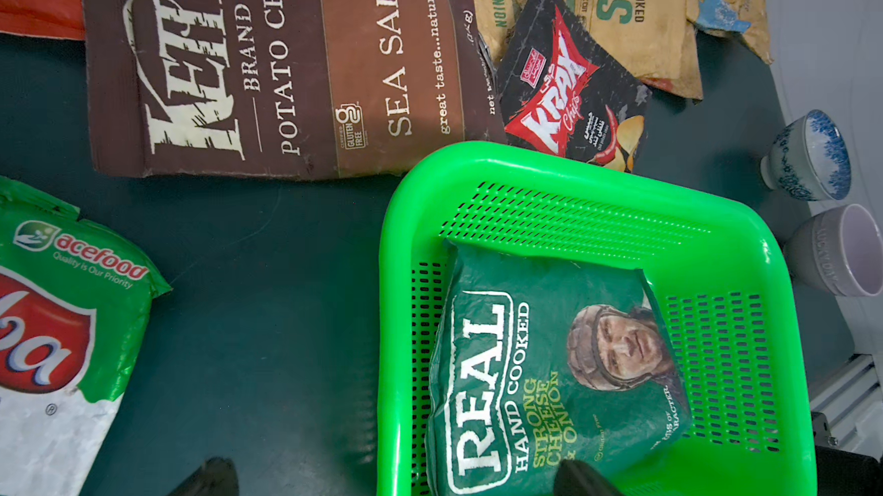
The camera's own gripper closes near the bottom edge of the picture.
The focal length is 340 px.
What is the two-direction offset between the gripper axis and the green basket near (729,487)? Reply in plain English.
Aligning the claw with the green basket near (729,487) in the gripper frame takes 0.292 m to the right and 0.191 m down.
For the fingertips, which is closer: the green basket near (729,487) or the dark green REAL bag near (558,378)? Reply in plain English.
Comparing distances from the fingertips to the green basket near (729,487) and to the dark green REAL bag near (558,378), the shorter one belongs to the dark green REAL bag.
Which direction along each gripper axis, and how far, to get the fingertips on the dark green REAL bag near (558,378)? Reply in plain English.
The fingertips will meet the dark green REAL bag near (558,378) after a gripper-frame move of 0.132 m to the right, 0.098 m down and 0.154 m forward.
